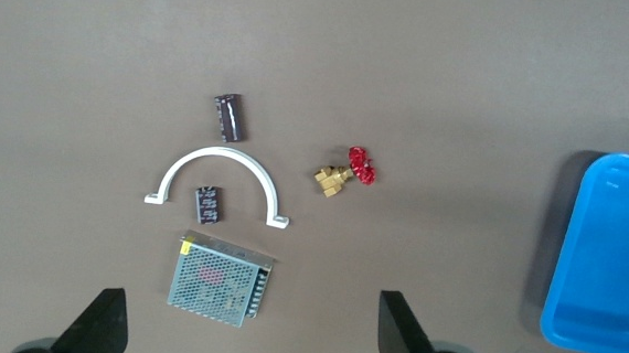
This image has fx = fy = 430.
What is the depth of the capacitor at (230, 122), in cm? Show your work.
Physical size ≈ 6.3 cm
Opposite edges: (227, 94), (233, 142)
Size in the image = √((233 − 227)² + (142 − 94)²) = 48 px
Depth = focal length × physical size ÷ size in the image = 430 × 6.3 ÷ 48 = 56.4 cm
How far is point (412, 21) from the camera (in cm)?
53.5
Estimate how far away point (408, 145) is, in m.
0.562
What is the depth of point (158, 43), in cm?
57.1
